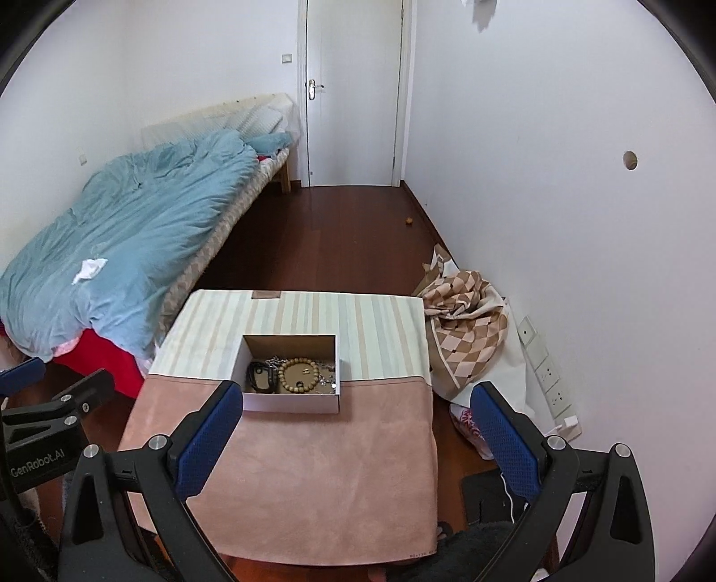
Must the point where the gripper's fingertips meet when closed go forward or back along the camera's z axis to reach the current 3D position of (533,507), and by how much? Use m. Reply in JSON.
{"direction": "back", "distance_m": 0.086}

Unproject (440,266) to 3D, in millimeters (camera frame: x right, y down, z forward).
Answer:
(360, -162, 1132)

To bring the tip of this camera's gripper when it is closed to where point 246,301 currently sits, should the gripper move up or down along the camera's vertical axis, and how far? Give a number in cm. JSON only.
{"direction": "up", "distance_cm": 4.3}

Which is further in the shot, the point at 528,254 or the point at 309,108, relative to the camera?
the point at 309,108

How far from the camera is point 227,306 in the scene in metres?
0.621

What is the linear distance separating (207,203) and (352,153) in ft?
5.873

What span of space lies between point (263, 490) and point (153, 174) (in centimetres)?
205.2

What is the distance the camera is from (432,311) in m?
0.930

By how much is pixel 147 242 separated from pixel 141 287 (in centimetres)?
15.9

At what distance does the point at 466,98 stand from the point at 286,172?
1677 millimetres

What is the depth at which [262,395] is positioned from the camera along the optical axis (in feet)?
1.276

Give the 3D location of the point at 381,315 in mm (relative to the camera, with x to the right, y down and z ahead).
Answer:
(56, 25, 616)

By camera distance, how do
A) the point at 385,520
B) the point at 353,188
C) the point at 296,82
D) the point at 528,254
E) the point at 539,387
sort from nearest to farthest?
the point at 385,520, the point at 539,387, the point at 528,254, the point at 296,82, the point at 353,188

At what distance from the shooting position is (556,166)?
57.8 centimetres

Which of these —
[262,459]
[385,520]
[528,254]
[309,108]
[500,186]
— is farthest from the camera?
[309,108]

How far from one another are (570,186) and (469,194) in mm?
683

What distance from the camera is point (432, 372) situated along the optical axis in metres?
0.886

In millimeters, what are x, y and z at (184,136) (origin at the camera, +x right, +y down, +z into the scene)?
(-1522, -1495, 1762)

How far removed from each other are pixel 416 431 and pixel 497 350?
54.1 cm

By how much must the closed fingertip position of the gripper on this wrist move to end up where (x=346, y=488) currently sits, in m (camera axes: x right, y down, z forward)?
(-0.015, 0.239, 0.219)

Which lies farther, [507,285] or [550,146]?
[507,285]

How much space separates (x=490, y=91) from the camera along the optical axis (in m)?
0.797

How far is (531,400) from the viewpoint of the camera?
0.738 m

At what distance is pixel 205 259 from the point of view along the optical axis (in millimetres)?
827

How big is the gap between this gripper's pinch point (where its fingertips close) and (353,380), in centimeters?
37.8

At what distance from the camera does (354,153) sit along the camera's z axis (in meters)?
2.246

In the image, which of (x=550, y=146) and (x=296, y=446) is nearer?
(x=296, y=446)
